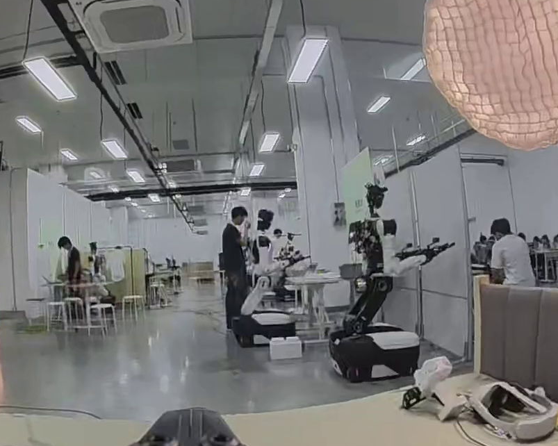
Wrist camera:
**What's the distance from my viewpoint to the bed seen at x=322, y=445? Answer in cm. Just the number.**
95.9

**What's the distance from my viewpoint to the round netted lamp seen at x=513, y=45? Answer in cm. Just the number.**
130.4

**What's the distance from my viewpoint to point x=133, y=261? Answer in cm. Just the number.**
722.7

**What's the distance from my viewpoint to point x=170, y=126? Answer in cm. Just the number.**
908.2

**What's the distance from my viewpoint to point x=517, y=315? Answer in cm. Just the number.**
121.9

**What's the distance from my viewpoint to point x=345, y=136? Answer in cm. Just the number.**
695.0

